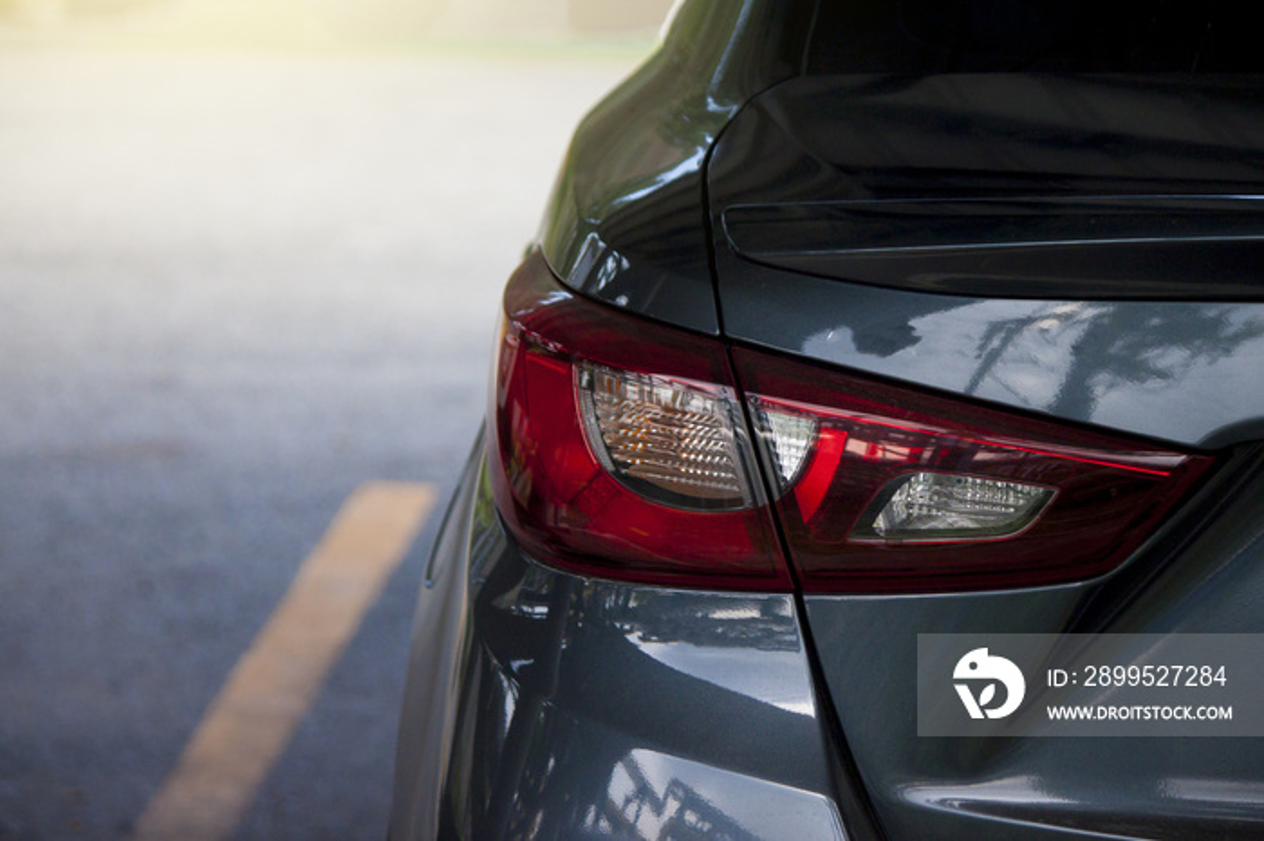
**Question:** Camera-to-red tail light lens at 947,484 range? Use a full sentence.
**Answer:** Looking through the camera, the red tail light lens at 947,484 is about 108.4 centimeters away.

